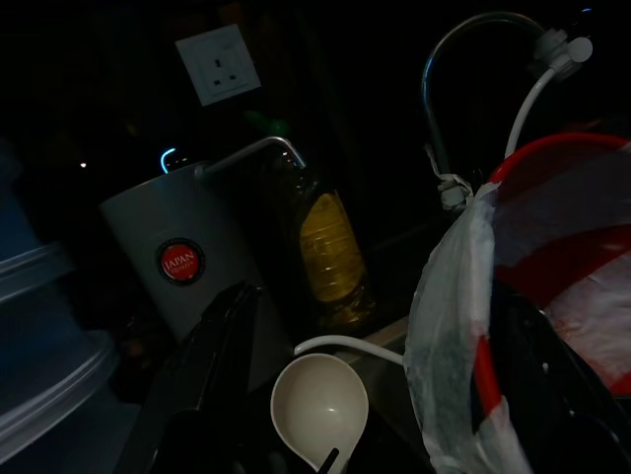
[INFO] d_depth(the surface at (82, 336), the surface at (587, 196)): 27.9 cm
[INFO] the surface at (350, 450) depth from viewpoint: 27.6 cm
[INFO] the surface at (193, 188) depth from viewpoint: 37.4 cm
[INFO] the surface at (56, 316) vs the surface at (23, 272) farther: The surface at (56, 316)
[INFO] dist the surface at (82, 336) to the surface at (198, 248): 15.9 cm
